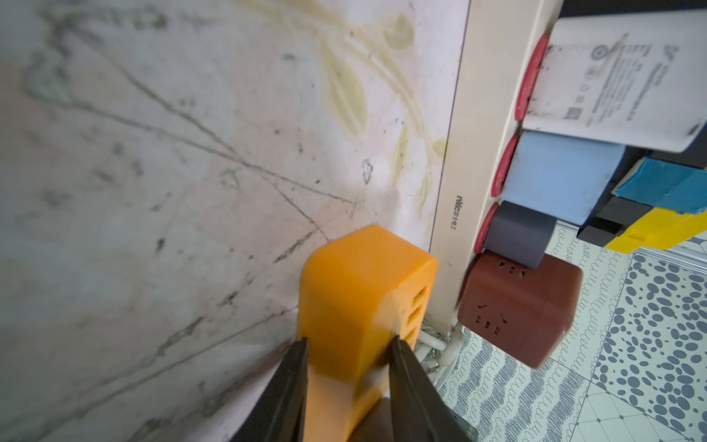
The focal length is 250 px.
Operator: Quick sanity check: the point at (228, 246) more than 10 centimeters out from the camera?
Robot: No.
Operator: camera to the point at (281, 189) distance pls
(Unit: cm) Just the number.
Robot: 7.0
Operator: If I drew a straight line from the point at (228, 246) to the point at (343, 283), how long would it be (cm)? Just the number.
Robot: 3.5
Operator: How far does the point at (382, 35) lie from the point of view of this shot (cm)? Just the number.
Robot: 7.9
